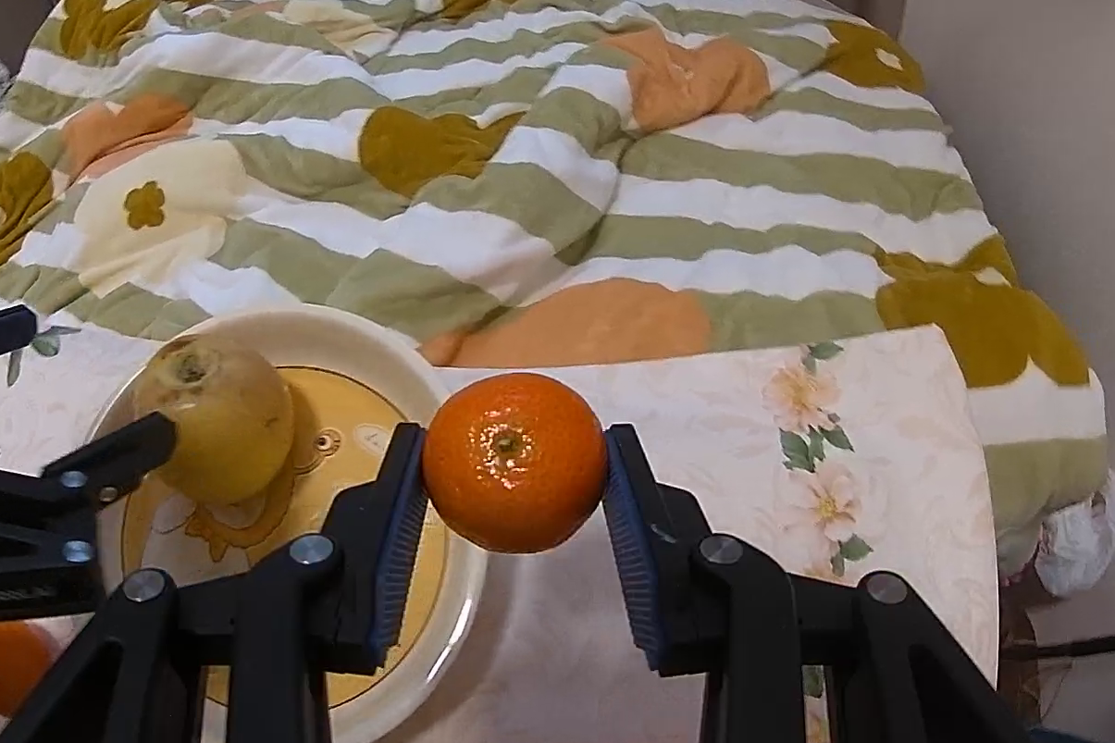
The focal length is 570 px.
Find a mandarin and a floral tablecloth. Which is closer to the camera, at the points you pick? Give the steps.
Mandarin: pixel (515, 464), depth: about 10.1 cm
Floral tablecloth: pixel (862, 408), depth: about 23.0 cm
Depths: 10.1 < 23.0
Answer: mandarin
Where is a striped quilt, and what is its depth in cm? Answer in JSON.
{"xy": [511, 186], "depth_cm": 50.5}
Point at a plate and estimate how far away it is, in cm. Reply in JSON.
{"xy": [363, 339], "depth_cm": 24.1}
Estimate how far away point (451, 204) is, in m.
0.514
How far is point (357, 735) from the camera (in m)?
0.142
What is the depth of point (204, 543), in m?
0.212
